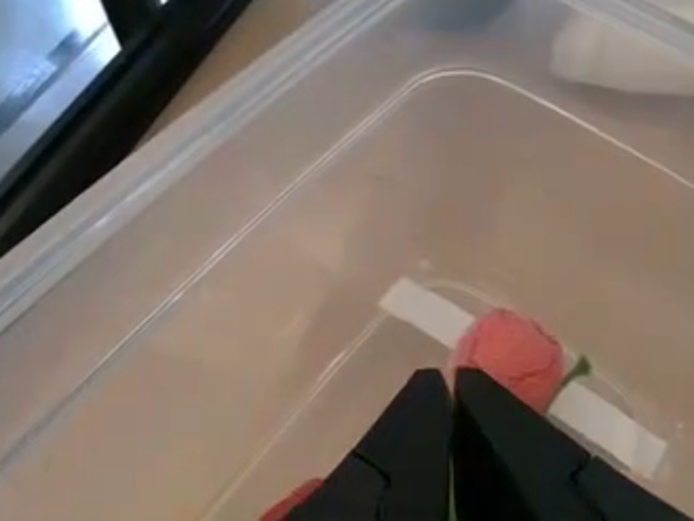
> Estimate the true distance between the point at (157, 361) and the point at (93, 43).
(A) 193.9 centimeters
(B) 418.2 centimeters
A
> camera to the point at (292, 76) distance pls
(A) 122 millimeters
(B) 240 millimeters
B
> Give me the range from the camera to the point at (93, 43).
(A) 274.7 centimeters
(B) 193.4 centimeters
B
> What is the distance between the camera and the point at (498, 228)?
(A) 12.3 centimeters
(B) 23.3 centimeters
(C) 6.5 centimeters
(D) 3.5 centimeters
B
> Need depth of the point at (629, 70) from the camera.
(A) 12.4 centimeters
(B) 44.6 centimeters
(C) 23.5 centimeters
C
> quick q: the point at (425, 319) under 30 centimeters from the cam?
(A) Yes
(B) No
A
